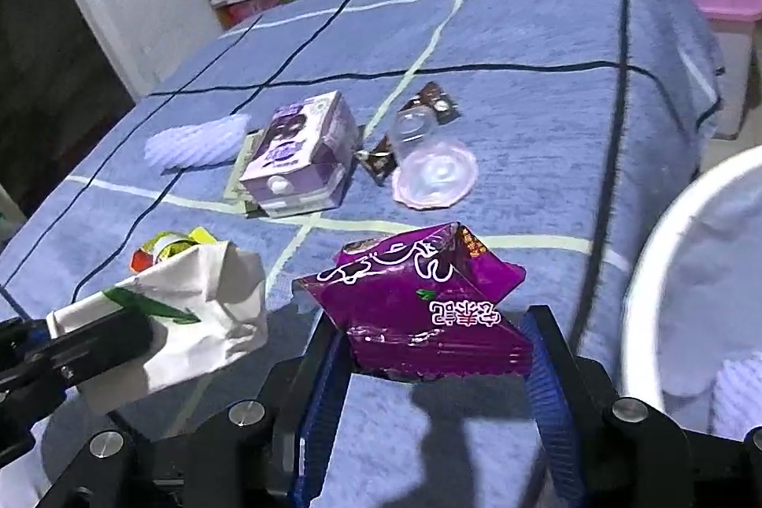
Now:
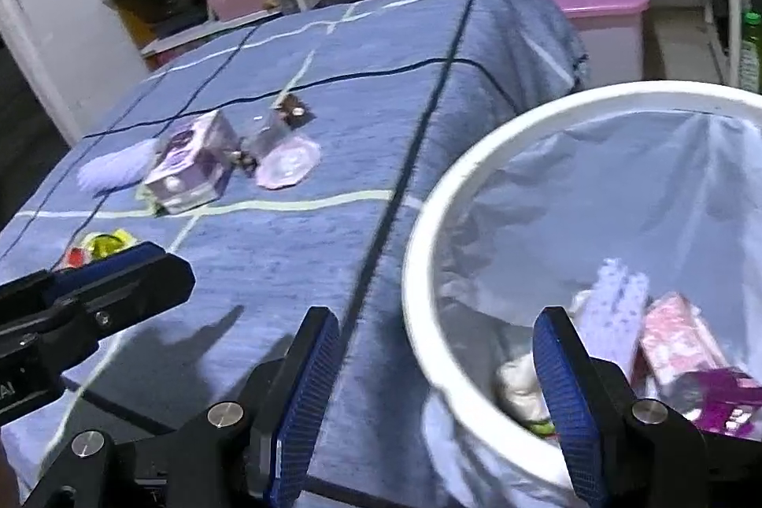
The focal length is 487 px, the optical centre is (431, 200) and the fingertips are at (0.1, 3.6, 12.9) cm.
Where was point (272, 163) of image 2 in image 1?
[413, 171]
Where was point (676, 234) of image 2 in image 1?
out of view
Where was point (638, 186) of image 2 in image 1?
out of view
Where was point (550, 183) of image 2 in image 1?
[743, 238]
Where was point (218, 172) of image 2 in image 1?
[338, 175]
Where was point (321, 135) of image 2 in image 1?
[476, 142]
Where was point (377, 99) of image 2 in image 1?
[544, 104]
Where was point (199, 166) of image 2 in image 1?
[316, 167]
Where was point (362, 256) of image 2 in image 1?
[566, 331]
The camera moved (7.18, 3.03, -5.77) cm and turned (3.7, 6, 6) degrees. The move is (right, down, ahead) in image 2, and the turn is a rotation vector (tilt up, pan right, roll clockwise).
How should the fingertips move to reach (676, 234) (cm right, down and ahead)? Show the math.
Same point in image 1: out of view, so can't triangulate
Depth by eye ≈ 29.3 cm
Right of the camera ≈ 16.2 cm
Down from the camera ≈ 2.2 cm
From the fingertips = (right, down, depth) - fingertips = (16.2, 2.2, 29.3) - (0.1, 3.6, 12.9) = (16.1, -1.4, 16.4) cm
If I closed now, would that point be between the fingertips? no
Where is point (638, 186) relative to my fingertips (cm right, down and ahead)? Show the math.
Same point in image 1: out of view, so can't triangulate
Depth by eye ≈ 29.4 cm
Right of the camera ≈ 13.3 cm
Down from the camera ≈ -0.9 cm
From the fingertips = (right, down, depth) - fingertips = (13.3, -0.9, 29.4) - (0.1, 3.6, 12.9) = (13.2, -4.5, 16.5) cm
If I closed now, would that point be between the fingertips? no
